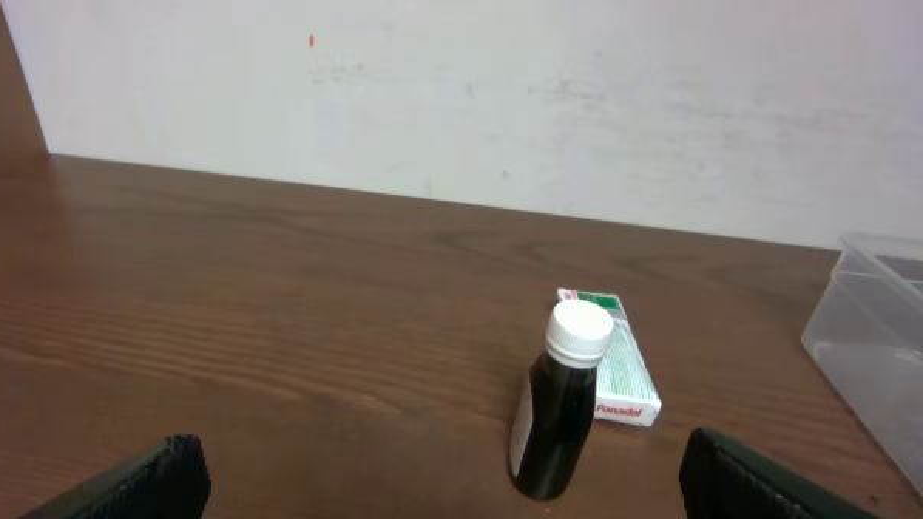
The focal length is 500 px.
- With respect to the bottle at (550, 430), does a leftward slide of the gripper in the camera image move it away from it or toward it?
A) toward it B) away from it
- B
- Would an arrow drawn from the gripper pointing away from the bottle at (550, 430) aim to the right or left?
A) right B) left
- B
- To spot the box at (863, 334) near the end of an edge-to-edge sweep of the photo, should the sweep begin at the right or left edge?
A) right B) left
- B
